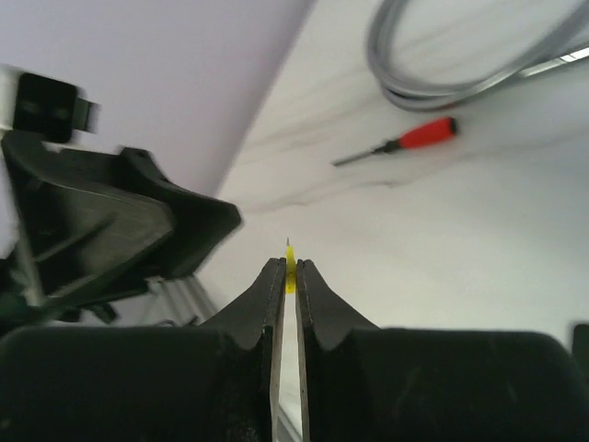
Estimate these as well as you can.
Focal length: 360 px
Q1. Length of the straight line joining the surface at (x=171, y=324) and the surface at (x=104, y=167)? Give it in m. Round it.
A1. roughly 0.47 meters

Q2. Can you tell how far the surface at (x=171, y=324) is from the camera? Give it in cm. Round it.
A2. roughly 64 centimeters

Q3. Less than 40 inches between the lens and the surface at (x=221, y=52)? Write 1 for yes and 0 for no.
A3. 1

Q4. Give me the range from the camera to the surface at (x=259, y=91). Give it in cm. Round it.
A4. roughly 71 centimeters

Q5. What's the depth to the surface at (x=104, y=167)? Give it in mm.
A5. roughly 239 millimeters

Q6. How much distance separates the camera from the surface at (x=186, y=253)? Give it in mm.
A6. roughly 211 millimeters

